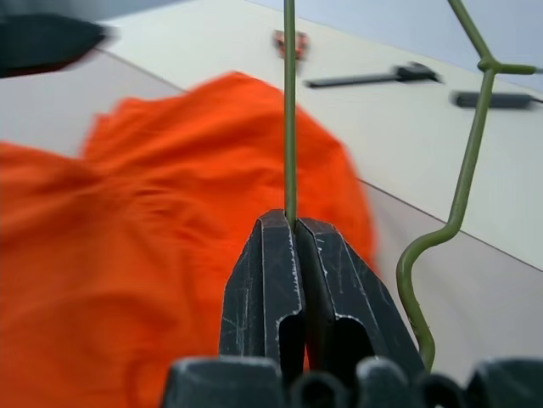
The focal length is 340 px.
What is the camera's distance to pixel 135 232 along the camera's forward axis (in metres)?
0.252

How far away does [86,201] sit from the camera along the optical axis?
27.5 centimetres

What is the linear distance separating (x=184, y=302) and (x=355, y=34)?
629 mm

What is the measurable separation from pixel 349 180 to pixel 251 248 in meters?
0.224

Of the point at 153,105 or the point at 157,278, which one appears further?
the point at 153,105

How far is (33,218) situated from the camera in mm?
262

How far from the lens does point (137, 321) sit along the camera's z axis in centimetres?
19.8

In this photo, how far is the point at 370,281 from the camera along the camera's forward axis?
66 mm

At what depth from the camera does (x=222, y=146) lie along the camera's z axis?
0.314 m

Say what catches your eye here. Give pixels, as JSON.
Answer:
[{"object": "wire", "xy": [290, 110]}]

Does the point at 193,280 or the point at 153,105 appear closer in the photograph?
the point at 193,280

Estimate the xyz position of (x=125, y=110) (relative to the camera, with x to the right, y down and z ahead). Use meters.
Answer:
(-0.154, -0.098, 0.358)

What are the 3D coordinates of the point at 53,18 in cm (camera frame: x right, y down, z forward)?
(-10.9, -9.2, 16.8)

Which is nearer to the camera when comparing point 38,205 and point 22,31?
point 22,31

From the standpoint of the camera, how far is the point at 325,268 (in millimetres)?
67

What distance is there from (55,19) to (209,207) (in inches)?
6.16

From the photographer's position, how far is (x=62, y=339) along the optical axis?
0.196 metres

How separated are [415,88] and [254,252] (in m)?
0.520
